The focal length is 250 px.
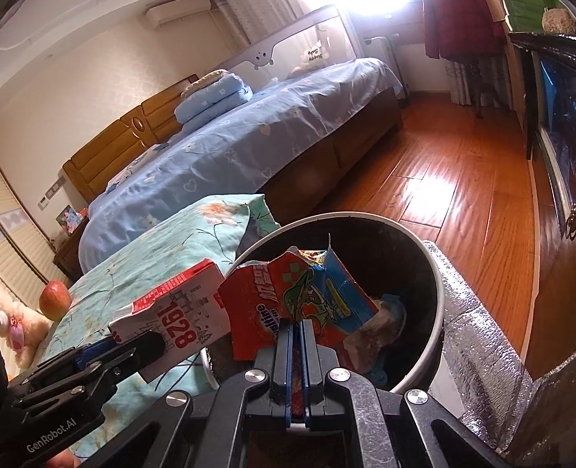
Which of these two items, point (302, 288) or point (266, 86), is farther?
point (266, 86)

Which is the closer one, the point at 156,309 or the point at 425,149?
the point at 156,309

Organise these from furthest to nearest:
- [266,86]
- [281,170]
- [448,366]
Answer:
1. [266,86]
2. [281,170]
3. [448,366]

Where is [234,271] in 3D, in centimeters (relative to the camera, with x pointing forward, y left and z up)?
(13.1, 2.8, -1.9)

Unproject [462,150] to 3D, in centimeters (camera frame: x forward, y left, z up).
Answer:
(103.9, -89.4, 46.0)

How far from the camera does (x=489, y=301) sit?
491mm

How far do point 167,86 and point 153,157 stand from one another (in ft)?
3.953

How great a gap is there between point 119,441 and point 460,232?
0.904 m

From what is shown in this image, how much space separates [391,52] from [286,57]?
2.808 ft

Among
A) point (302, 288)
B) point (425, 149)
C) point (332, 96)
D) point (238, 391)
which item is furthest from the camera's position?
point (425, 149)

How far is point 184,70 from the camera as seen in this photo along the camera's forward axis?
91.74 inches

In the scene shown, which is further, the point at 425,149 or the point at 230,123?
the point at 425,149

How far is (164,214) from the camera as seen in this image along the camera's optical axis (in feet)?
1.978

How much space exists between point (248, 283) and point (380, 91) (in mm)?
1444

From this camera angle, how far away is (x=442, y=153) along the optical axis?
3.549 ft

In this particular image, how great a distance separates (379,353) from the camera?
0.216 meters

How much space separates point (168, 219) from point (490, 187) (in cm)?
110.5

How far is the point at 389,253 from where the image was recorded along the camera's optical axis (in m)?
0.226

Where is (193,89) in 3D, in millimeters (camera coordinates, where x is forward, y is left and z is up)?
(1523, 670, 1057)

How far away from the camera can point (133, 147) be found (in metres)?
2.112

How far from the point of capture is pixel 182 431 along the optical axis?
48 mm

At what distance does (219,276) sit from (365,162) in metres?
1.273

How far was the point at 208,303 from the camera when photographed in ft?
0.489
